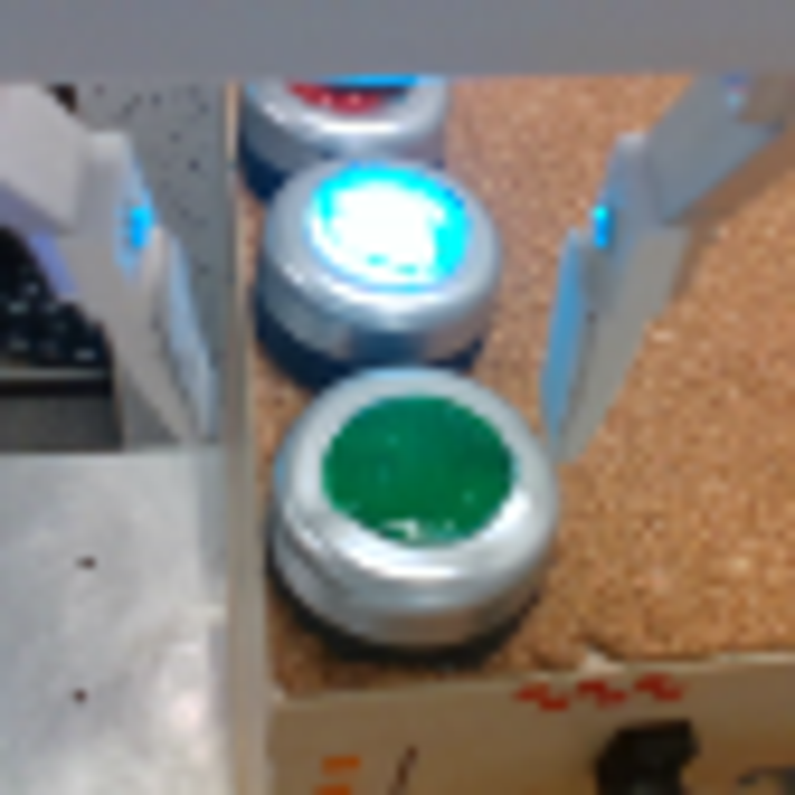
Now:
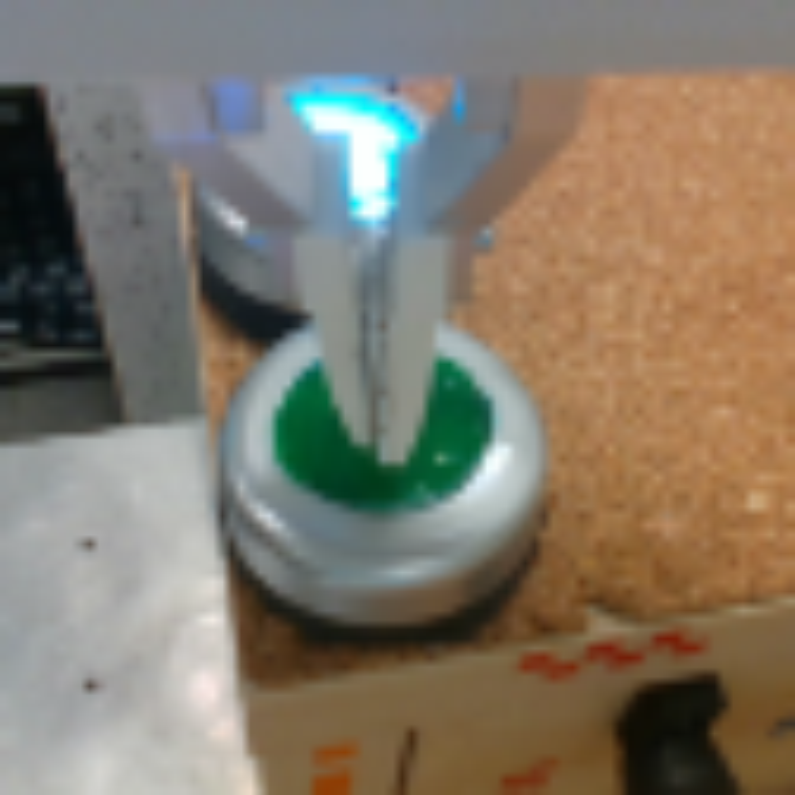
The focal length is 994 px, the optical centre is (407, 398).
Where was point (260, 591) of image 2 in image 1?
[298, 609]
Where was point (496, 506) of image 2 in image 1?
[512, 547]
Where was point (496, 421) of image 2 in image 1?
[516, 472]
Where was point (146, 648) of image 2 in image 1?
[135, 667]
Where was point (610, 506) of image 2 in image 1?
[609, 556]
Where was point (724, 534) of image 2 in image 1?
[708, 592]
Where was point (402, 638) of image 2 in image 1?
[416, 659]
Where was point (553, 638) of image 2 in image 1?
[549, 673]
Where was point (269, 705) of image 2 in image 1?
[292, 712]
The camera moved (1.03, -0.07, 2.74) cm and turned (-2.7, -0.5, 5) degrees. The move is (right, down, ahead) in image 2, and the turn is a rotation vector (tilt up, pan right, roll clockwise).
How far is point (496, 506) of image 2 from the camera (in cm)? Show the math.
Same point in image 1: (512, 547)
Lens distortion: small
Without the rotation = (512, 547) rotated by (2.7, 0.5, -5) degrees = (531, 490)
Parallax in x = 531 - 496 = 35 px
Pixels from centre = 531 - 407 = 124 px
Depth = (focal length * move right - pixels from centre * move ahead) / parallax = (994 * 1.03 - 124 * 2.74) / 35 = (1023.82 - 339.76) / 35 = 684.06 / 35 = 19.5 cm
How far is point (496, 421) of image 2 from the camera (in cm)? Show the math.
Same point in image 1: (516, 472)
Lens distortion: small
Without the rotation = (516, 472) rotated by (2.7, 0.5, -5) degrees = (529, 415)
Parallax in x = 529 - 496 = 33 px
Pixels from centre = 529 - 407 = 122 px
Depth = (focal length * move right - pixels from centre * move ahead) / parallax = (994 * 1.03 - 122 * 2.74) / 33 = (1023.82 - 334.28) / 33 = 689.54 / 33 = 20.9 cm
